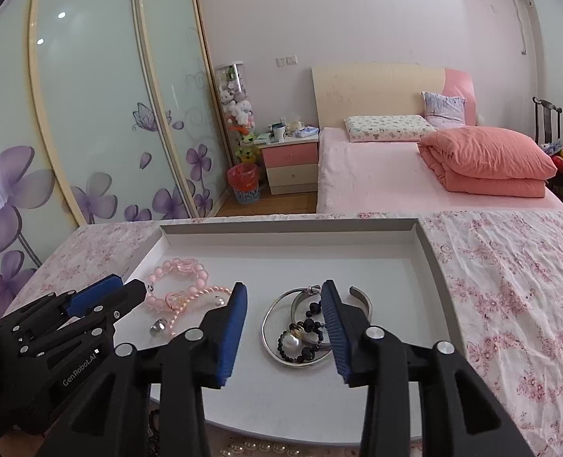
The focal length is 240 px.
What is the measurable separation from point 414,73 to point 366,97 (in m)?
0.498

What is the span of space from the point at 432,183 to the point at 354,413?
109.8 cm

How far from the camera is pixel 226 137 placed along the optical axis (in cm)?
215.1

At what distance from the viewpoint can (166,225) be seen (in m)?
0.306

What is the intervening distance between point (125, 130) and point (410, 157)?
157.8 cm

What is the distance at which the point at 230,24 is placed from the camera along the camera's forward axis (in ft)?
4.967

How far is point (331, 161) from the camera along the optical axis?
1.302 meters

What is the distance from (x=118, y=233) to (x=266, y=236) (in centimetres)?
32.5

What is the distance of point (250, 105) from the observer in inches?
72.31

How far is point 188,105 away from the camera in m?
1.529

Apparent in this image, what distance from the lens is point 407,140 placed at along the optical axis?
1.395 m

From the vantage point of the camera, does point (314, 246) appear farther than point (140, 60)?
No

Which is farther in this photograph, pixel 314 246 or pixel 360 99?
pixel 360 99

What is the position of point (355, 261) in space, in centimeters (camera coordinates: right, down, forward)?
(7.5, 3.4, 23.7)

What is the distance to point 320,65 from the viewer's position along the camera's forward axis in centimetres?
165.0

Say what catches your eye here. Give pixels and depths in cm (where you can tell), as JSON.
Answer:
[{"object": "pink bead bracelet", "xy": [175, 270]}, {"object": "white pearl necklace", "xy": [269, 451]}, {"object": "small silver ring", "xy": [160, 326]}, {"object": "shallow white tray", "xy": [285, 226], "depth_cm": 26.7}, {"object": "pale pink bead strand", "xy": [203, 292]}]

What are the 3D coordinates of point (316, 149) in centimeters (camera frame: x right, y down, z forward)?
(25.9, -59.2, 173.7)

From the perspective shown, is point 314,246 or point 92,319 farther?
point 314,246
